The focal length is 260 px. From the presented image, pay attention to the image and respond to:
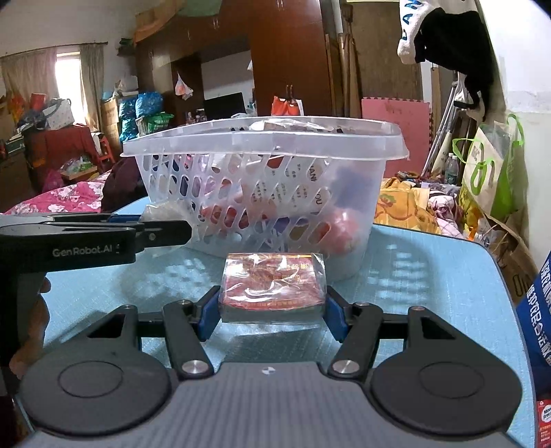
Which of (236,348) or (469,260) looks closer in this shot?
(236,348)

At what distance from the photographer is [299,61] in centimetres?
198.9

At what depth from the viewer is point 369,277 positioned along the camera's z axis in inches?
8.84

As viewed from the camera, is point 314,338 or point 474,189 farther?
point 474,189

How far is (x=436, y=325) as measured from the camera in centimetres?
7.1

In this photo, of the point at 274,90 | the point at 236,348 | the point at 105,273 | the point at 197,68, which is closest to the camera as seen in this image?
the point at 236,348

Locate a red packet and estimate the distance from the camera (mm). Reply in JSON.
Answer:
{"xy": [272, 283], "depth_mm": 126}

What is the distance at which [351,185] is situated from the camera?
175mm

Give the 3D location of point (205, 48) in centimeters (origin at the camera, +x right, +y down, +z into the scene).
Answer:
(-76.4, -205.6, 227.9)

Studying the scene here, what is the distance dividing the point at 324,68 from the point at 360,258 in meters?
2.28

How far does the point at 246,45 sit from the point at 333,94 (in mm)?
1224

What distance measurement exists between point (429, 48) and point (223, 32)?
88.88 inches

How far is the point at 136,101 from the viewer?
8.488ft

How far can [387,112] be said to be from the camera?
2.19m

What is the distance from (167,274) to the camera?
0.24m

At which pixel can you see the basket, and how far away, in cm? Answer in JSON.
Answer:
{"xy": [262, 145], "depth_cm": 16.8}

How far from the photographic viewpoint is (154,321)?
82mm

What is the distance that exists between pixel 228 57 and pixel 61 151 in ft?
7.54

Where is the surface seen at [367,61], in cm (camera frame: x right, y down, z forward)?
(97.4, -175.4, 209.9)
